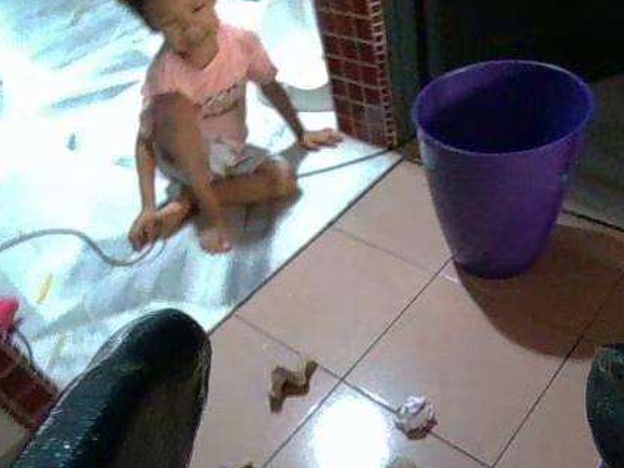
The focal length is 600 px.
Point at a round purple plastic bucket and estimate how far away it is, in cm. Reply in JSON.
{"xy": [502, 158], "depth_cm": 82.9}
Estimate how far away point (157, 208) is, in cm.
123.4
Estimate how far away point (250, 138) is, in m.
1.41
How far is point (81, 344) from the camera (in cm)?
107.6
